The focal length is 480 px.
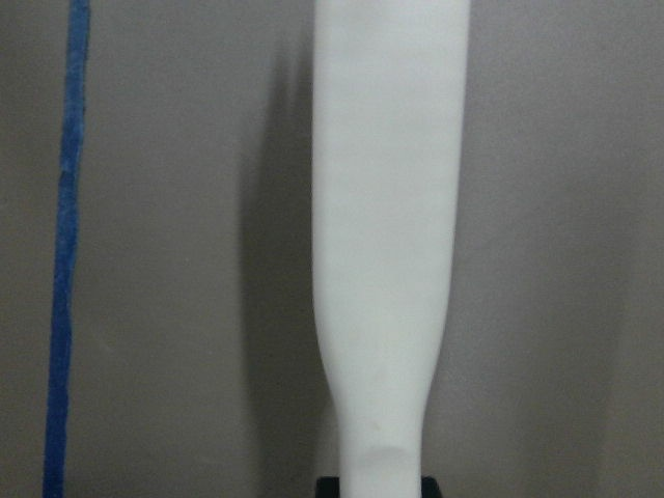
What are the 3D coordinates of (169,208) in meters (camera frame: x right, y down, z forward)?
(-0.075, -0.018, 0.219)

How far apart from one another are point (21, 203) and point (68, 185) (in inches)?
0.92

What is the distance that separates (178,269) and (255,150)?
65 mm

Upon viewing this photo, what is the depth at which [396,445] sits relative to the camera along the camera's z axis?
127 millimetres

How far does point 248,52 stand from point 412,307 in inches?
5.84

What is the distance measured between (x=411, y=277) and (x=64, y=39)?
0.632 ft

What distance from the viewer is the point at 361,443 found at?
127 mm

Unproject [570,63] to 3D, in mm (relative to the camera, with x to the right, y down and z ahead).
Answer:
(108, -84, 219)

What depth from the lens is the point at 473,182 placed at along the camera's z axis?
222mm

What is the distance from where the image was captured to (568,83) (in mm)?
219

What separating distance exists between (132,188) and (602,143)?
21.7 cm

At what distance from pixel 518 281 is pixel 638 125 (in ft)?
0.30

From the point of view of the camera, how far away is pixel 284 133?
21.7 centimetres

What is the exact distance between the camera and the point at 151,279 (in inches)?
8.72

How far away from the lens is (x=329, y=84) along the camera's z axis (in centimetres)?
12.2

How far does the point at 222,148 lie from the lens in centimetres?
21.7

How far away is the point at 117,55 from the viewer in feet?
0.70

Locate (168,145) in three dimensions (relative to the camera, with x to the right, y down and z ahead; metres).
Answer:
(-0.074, -0.046, 0.217)
